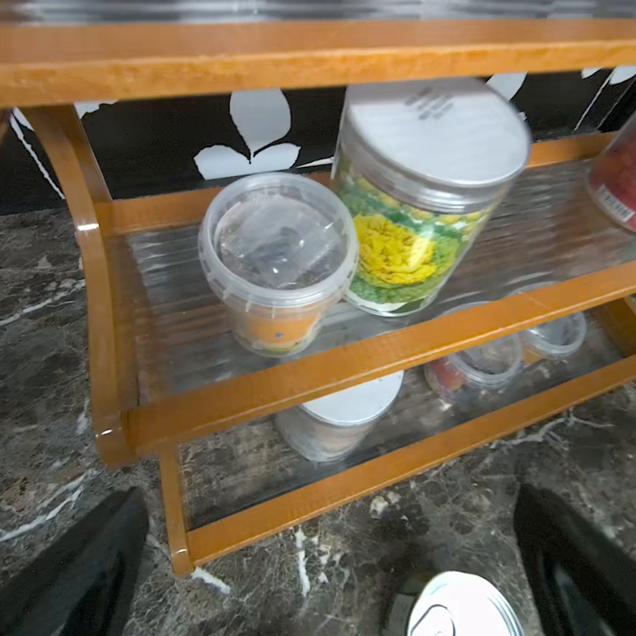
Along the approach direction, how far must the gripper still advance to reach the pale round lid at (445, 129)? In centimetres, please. 11.2 cm
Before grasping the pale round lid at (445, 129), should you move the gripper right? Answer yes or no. Yes
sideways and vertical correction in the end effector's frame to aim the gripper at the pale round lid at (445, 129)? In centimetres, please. Right: 4.8 cm, up: 7.1 cm
